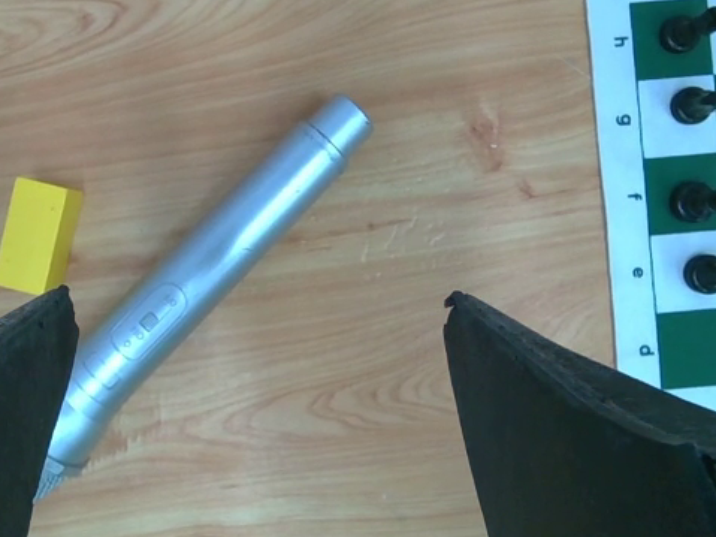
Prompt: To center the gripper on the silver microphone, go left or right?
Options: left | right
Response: left

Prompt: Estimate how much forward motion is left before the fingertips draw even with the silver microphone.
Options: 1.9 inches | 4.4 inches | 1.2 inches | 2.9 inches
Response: 2.9 inches

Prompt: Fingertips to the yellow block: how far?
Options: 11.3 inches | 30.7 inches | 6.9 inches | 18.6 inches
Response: 6.9 inches

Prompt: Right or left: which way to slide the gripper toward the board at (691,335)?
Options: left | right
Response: right

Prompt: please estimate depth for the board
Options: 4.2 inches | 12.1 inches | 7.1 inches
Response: 12.1 inches

